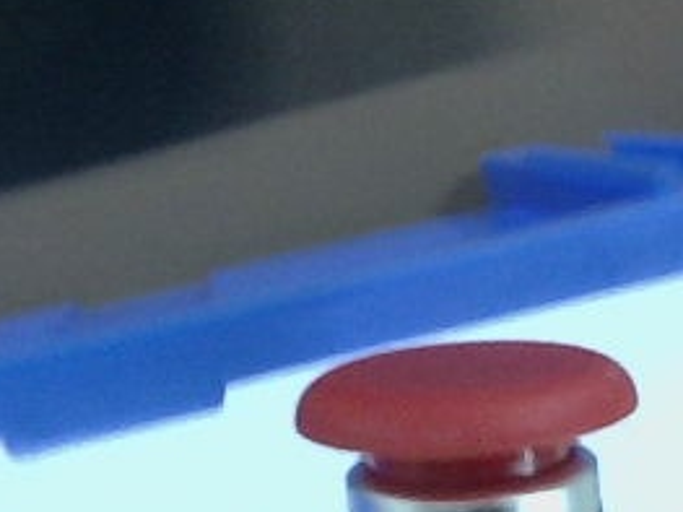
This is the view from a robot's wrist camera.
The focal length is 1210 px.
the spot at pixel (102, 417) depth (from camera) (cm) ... 16.3
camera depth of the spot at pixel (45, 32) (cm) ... 29.1
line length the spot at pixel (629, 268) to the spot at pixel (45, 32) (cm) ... 17.2
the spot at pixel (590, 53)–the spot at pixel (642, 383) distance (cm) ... 8.5
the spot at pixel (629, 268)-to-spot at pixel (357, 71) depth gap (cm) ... 13.1
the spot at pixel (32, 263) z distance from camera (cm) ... 29.7
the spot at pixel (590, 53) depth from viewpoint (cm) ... 30.8
